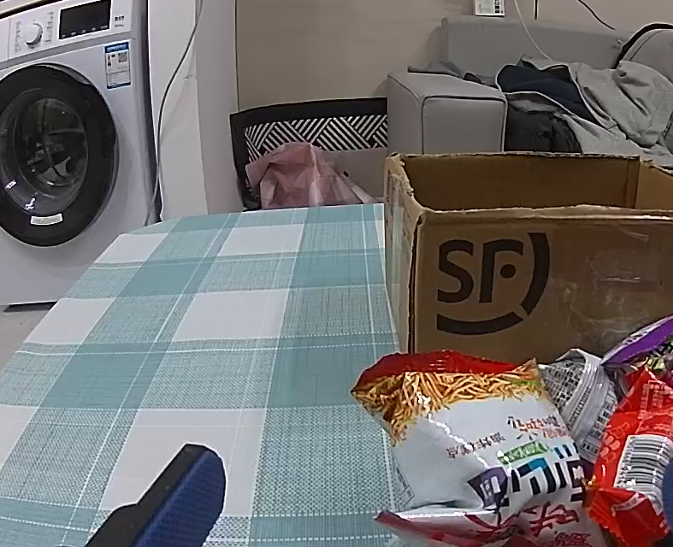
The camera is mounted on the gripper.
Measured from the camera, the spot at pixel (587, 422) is 198 mm away.
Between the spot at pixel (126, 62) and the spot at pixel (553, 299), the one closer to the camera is the spot at pixel (553, 299).
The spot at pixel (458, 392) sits 166 mm from the camera.
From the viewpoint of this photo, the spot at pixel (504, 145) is 1094 mm away.
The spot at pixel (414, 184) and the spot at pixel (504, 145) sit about 811 mm from each other.
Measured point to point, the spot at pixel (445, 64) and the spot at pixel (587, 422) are 1656 mm apart.
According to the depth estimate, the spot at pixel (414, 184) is 376 mm from the camera.
